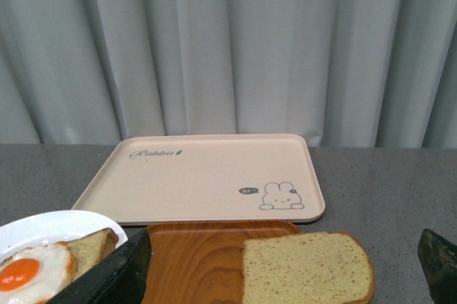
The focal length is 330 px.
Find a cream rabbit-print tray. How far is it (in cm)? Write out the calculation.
Location: (205, 177)
Edge pixels: (91, 181), (316, 177)
Apparent span = sqrt((316 - 91)**2 + (181 - 177)**2) = 225 px
Actual span ~ 37.6 cm
Distance from the camera = focal length * actual span / apparent span = 330 * 37.6 / 225 = 55.1 cm
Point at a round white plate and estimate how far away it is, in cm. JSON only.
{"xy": [49, 227], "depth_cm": 43.0}
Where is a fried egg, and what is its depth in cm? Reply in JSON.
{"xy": [28, 278], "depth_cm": 32.4}
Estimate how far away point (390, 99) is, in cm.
62.9
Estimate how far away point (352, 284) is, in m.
0.329
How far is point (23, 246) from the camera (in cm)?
41.5
